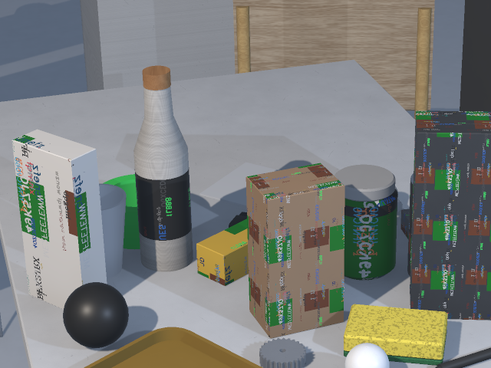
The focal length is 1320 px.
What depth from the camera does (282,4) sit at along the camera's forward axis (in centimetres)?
275.9

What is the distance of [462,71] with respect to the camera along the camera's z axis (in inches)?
85.06

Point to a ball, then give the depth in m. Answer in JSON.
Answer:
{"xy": [95, 315], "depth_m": 1.308}

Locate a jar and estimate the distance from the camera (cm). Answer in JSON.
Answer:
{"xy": [369, 221], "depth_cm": 142.0}

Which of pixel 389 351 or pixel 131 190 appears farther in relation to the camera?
pixel 131 190

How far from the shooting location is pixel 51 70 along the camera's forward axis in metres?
4.787

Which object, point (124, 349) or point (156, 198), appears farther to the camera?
point (156, 198)

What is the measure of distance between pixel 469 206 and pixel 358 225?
0.146 metres

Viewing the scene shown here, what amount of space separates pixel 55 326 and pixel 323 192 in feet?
1.055

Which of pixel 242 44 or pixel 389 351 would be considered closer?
pixel 389 351

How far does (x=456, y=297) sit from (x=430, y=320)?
53 millimetres

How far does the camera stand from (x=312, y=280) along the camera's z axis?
1.343 metres

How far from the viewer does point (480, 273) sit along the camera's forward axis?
1.353 meters

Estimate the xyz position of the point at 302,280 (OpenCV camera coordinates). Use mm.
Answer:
(58, 99, 1339)

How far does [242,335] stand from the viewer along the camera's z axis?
136.2 cm

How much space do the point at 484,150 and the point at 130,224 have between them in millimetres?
441

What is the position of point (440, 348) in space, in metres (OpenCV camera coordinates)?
(0.192, 0.161, 1.292)

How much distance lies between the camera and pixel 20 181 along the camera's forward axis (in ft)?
4.540

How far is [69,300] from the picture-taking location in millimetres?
1327
